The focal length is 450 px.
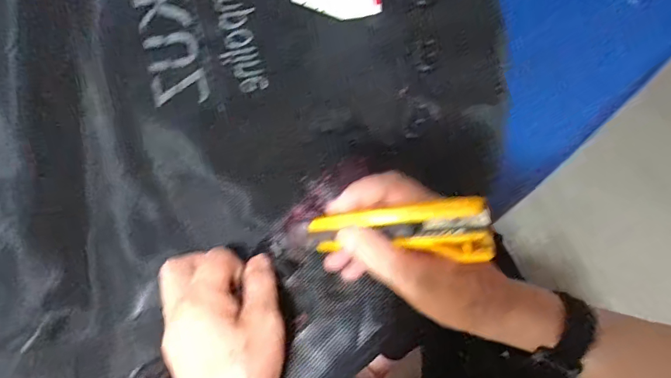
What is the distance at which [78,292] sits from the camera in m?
0.357

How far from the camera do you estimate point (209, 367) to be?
277 mm

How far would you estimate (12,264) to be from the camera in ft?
1.179

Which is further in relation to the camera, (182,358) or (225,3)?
(225,3)

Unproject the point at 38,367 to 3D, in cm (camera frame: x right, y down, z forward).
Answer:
(-22.0, 13.2, 32.9)

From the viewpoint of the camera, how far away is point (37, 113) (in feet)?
1.357

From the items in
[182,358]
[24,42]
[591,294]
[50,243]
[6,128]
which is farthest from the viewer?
[591,294]

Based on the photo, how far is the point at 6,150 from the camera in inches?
15.67

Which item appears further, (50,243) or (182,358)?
(50,243)

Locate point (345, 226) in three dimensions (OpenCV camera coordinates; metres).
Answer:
(0.007, 0.026, 0.314)

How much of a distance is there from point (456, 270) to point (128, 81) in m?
0.343

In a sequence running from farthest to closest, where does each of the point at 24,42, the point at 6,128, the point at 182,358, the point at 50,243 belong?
the point at 24,42, the point at 6,128, the point at 50,243, the point at 182,358

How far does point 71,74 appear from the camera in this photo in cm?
43.3

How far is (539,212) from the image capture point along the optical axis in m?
1.204

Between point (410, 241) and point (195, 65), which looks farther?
point (195, 65)

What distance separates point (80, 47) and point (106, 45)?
0.088 feet

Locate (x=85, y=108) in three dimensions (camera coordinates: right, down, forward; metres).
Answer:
(-0.233, -0.075, 0.415)

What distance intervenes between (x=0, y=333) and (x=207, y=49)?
300mm

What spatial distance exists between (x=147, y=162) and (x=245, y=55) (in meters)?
0.146

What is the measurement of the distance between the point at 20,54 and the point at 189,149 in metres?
0.208

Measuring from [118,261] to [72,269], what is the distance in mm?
36

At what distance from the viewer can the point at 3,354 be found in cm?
33.0

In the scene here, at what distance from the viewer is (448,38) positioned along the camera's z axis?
45.0 cm
